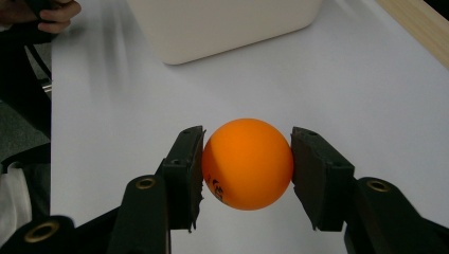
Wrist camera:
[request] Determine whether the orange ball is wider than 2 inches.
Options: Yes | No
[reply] No
